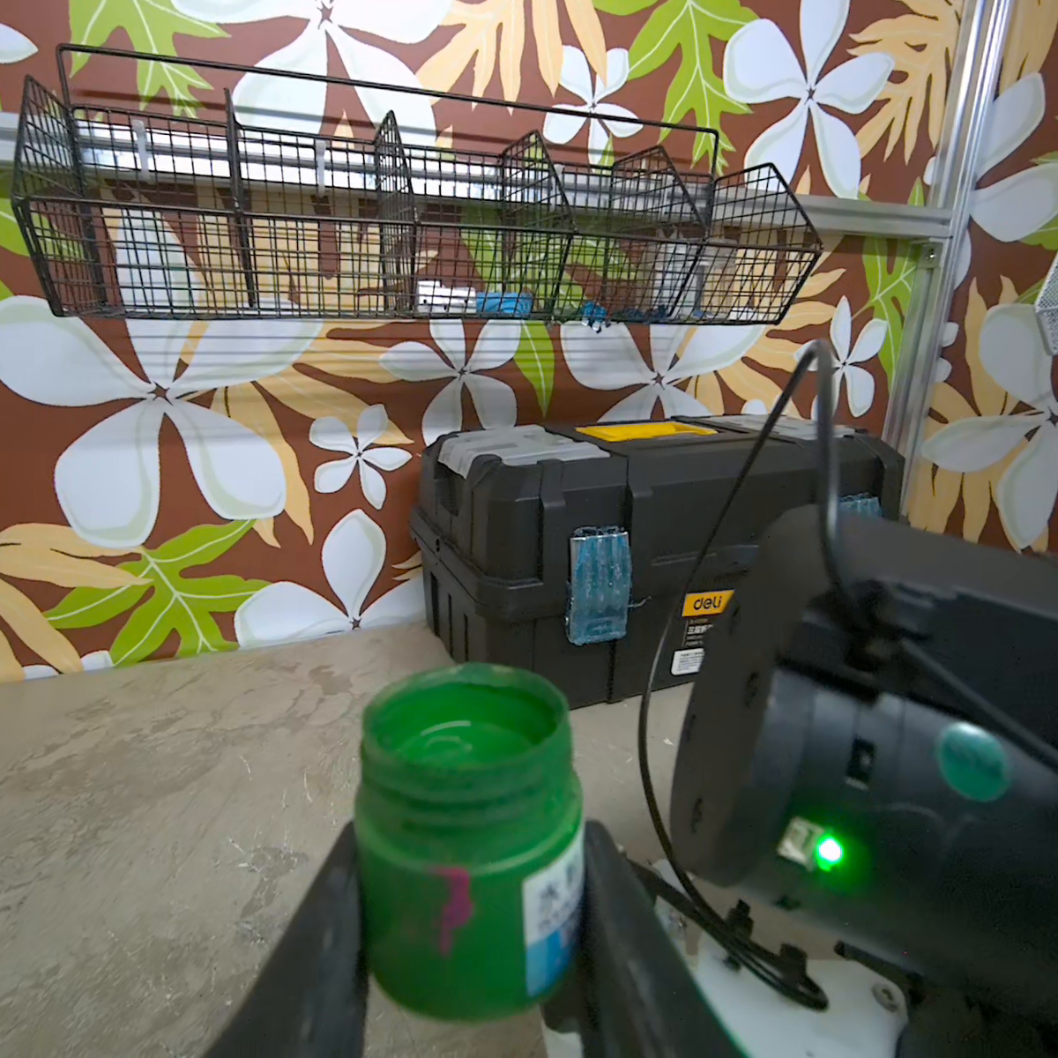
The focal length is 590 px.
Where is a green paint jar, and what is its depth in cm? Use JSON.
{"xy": [471, 813], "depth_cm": 6.9}
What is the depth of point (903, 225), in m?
0.686
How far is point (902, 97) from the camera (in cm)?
67.2
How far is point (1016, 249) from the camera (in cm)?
66.1
